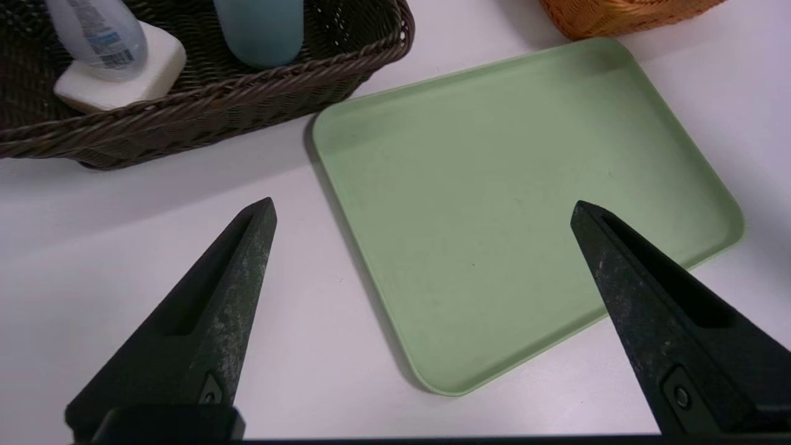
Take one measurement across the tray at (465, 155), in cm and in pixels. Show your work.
Actual size ≈ 27.0 cm
Edge pixels: (457, 74), (594, 321)
Size in the image = √((594 - 457)² + (321 - 74)²) = 282 px
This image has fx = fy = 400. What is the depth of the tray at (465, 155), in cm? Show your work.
Depth = focal length × actual size / size in the image = 400 × 27.0 / 282 = 38.3 cm
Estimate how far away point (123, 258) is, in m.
0.300
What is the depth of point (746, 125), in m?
0.464
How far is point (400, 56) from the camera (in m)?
0.296
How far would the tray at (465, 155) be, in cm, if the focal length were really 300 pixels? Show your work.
Depth = focal length × actual size / size in the image = 300 × 27.0 / 282 = 28.7 cm
